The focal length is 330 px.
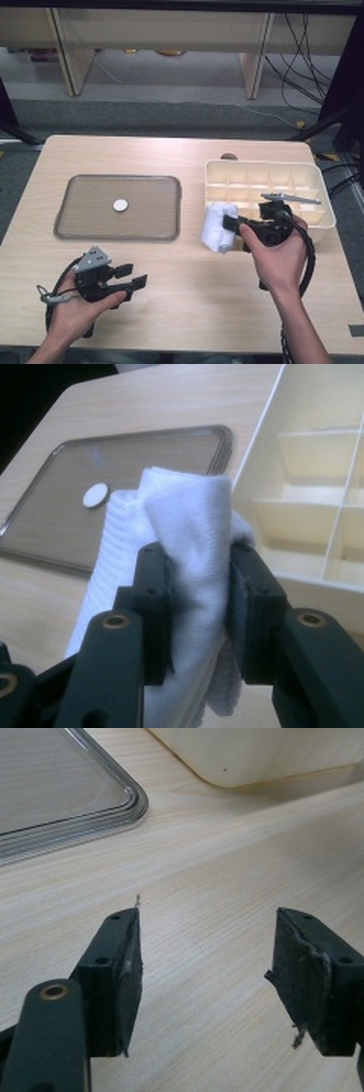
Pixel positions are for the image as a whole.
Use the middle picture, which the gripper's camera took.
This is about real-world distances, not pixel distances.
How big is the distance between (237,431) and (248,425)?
0.01 m

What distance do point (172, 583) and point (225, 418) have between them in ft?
1.08

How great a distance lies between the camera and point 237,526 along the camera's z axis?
0.10m

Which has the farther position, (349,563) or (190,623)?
(349,563)

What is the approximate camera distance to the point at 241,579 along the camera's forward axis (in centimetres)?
8.0

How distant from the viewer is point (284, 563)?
9.91 inches

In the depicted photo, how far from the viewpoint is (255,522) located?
0.25m

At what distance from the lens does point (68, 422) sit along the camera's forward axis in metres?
0.53

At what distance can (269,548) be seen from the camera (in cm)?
26.3

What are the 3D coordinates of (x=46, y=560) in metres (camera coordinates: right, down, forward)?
(-0.153, 0.016, 0.364)

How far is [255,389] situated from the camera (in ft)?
1.25

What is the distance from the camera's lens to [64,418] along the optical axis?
0.54m

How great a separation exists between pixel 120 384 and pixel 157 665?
0.54m

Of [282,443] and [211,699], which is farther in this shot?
[282,443]

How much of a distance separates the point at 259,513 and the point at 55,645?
0.708ft

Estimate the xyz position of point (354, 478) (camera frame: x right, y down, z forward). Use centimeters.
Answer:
(12.2, -4.8, 24.1)

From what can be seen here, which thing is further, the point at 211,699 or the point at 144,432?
the point at 144,432
